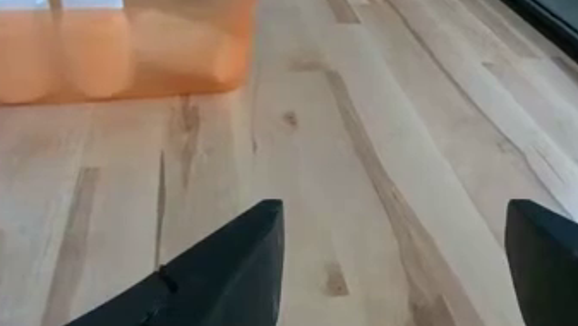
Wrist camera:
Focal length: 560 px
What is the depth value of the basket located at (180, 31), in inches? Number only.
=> 15
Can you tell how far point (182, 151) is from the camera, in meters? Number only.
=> 0.35
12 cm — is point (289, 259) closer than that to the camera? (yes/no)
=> No
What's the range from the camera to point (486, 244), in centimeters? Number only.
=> 29
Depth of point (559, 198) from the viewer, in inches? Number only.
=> 13
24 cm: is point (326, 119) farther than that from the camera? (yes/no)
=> Yes
